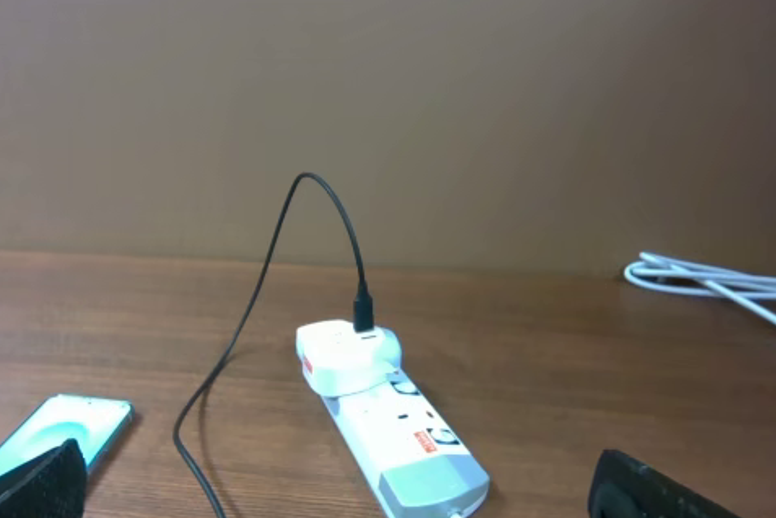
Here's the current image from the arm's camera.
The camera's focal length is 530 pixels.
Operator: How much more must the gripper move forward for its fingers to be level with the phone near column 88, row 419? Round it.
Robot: roughly 22 cm
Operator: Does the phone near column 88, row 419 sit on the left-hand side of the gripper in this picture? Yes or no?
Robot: yes
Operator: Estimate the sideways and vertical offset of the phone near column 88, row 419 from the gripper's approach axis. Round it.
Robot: 18 cm to the left / 17 cm down
